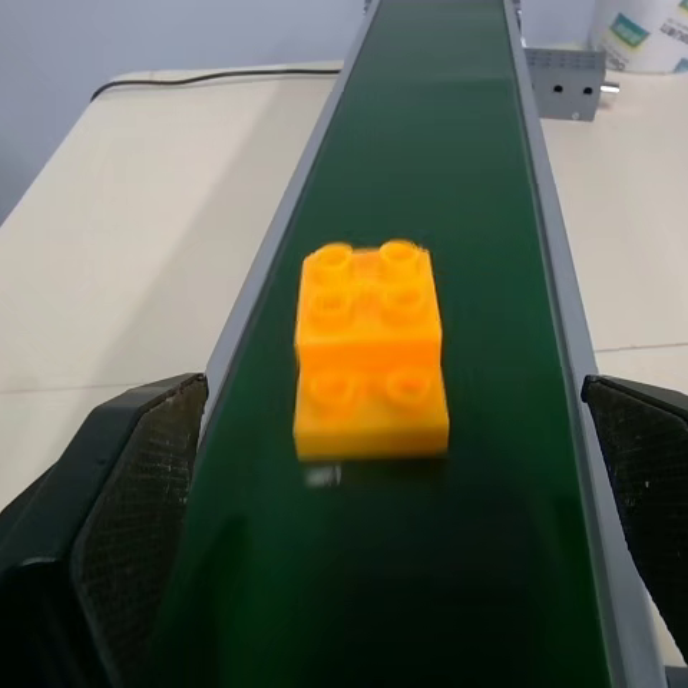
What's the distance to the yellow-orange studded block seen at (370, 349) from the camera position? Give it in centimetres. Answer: around 11.3 cm
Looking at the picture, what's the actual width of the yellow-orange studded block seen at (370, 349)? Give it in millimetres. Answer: around 29 mm
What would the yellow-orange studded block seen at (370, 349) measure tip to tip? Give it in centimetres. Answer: around 4.6 cm
